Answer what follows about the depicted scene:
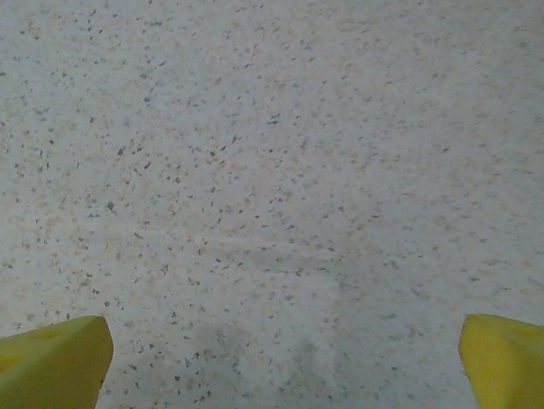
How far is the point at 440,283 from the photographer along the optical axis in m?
0.19

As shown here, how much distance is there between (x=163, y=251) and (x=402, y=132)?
163 mm

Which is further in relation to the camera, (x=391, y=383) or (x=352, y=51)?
(x=352, y=51)

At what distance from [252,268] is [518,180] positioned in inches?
7.26

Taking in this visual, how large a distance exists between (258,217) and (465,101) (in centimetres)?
17.7

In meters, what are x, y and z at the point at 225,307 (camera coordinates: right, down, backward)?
(-0.021, 0.048, -0.166)

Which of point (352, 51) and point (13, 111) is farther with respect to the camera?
point (352, 51)

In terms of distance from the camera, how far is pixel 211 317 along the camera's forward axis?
16.3 centimetres

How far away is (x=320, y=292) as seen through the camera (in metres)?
0.17

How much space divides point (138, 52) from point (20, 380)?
0.20m

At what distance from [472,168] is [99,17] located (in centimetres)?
25.8

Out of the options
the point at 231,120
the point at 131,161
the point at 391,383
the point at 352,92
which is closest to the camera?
the point at 391,383

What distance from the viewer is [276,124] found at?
21.3cm

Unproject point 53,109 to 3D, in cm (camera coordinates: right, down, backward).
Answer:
(-12.0, -5.2, -19.4)

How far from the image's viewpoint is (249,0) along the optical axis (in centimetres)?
25.5

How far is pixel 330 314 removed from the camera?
0.17 m

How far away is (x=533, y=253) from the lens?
0.20 m

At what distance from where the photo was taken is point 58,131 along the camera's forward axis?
18.9cm

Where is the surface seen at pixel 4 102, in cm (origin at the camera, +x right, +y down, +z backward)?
(-14.4, -5.5, -19.1)

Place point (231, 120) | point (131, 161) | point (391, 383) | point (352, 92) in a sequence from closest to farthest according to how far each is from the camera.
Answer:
point (391, 383) → point (131, 161) → point (231, 120) → point (352, 92)

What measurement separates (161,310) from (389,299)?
112mm

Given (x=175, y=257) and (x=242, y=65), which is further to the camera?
(x=242, y=65)

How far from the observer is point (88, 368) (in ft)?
0.28
